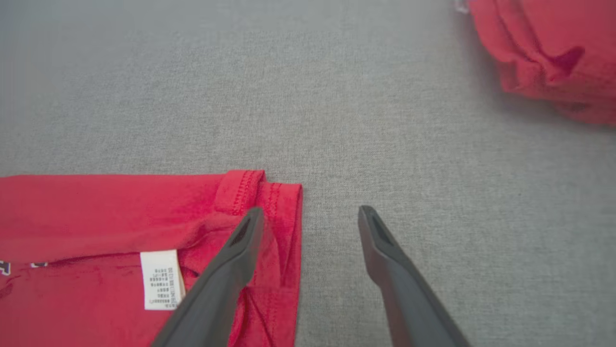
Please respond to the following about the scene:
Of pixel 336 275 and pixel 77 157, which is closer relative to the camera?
pixel 336 275

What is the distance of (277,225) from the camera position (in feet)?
0.438

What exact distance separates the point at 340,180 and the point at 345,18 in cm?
15.4

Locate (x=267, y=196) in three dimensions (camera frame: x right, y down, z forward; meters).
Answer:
(-0.023, 0.003, 0.138)

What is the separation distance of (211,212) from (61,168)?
16.6cm

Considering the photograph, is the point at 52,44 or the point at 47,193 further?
the point at 52,44

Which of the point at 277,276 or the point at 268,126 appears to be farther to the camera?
the point at 268,126

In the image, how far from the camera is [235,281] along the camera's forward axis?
0.243 feet

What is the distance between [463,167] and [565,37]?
0.279ft

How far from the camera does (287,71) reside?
187mm

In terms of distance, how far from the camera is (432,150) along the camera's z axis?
0.145 m

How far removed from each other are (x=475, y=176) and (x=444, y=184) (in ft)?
0.061

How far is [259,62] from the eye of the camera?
196mm

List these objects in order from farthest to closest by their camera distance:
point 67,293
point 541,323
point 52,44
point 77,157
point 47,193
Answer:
point 52,44 > point 77,157 > point 47,193 > point 67,293 > point 541,323

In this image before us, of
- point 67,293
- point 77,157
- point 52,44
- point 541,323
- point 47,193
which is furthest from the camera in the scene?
point 52,44

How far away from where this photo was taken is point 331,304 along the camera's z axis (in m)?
0.127

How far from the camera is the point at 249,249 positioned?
3.18 inches

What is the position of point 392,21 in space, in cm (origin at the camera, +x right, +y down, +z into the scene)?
(7.0, -14.0, 19.3)

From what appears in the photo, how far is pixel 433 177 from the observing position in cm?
14.0

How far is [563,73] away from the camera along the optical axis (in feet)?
0.371

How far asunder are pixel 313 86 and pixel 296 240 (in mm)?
114

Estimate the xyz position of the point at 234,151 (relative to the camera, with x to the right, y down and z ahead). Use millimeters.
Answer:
(-51, -28, 165)
